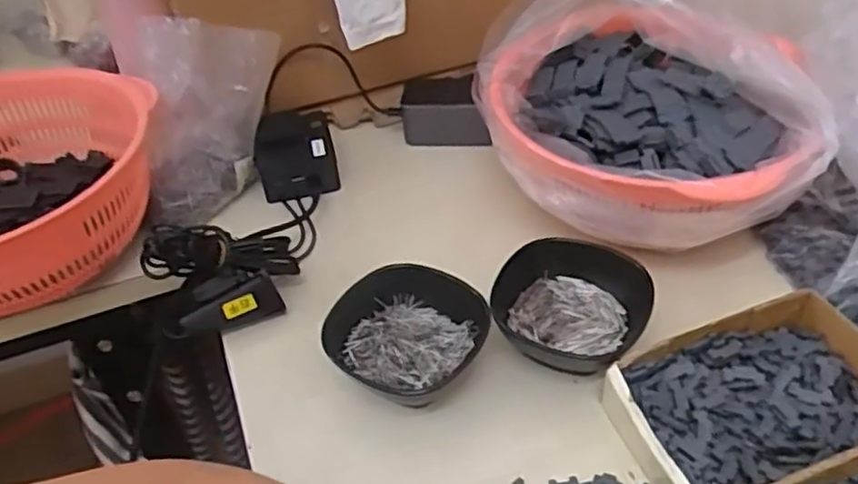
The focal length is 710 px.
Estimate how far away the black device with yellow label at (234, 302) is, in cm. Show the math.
Edges: (184, 333), (274, 284)
Physical size ~ 7.9 cm
Apparent size = sqrt((274 - 184)**2 + (333 - 284)**2) = 102 px
Depth = focal length * physical size / apparent size = 710 * 7.9 / 102 = 55.0 cm
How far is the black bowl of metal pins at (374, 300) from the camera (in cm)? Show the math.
Edges: (345, 291), (468, 366)
Physical size ~ 10.5 cm
Apparent size = sqrt((468 - 345)**2 + (366 - 291)**2) = 144 px
Depth = focal length * physical size / apparent size = 710 * 10.5 / 144 = 51.8 cm
